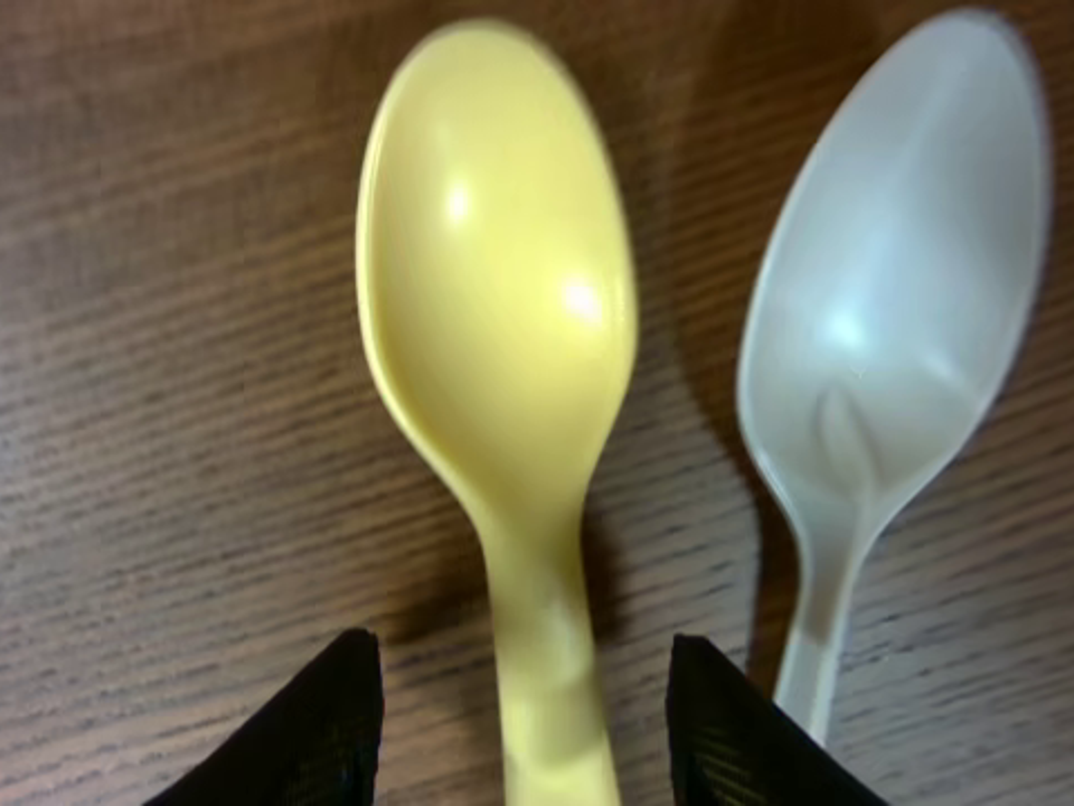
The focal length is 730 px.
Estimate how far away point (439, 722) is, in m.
0.11
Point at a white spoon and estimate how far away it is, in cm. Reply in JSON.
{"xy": [896, 289], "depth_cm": 9.0}
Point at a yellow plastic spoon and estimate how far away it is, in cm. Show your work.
Pixel: (493, 245)
Edges: (396, 421), (617, 410)
Size in the image = √((617 - 396)² + (421 - 410)²) = 221 px
Actual size ≈ 2.6 cm
Depth = focal length × actual size / size in the image = 730 × 2.6 / 221 = 8.6 cm
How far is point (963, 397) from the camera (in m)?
0.10
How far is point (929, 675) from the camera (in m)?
0.12
